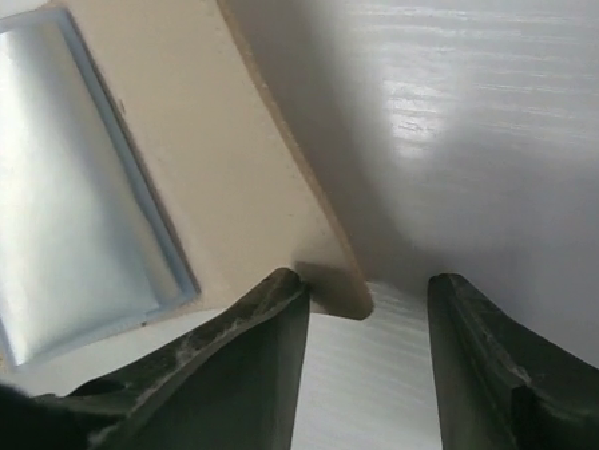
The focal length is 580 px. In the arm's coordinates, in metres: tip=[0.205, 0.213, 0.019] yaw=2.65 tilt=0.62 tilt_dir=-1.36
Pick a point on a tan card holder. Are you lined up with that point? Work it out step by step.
Tan card holder: pixel (246, 210)
Spot straight below the gripper: (368, 282)
Gap right in the image ~ -0.030 m
Gap up in the image ~ 0.018 m
Image right, in the arm's axes = (cos(yaw), sin(yaw)) = (cos(2.65), sin(2.65)) = (-0.882, 0.472)
Image up, in the arm's axes = (-sin(yaw), cos(yaw)) = (-0.472, -0.882)
Move = gap right * image right + gap up * image up = -0.030 * (-0.882, 0.472) + 0.018 * (-0.472, -0.882) = (0.018, -0.030) m
Target = tip + move = (0.205, 0.213) + (0.018, -0.030) = (0.223, 0.183) m
Length of the move = sqrt(0.018**2 + (-0.030)**2) = 0.035 m
Lined up (within 0.02 m)? 0.035 >= 0.02, so no
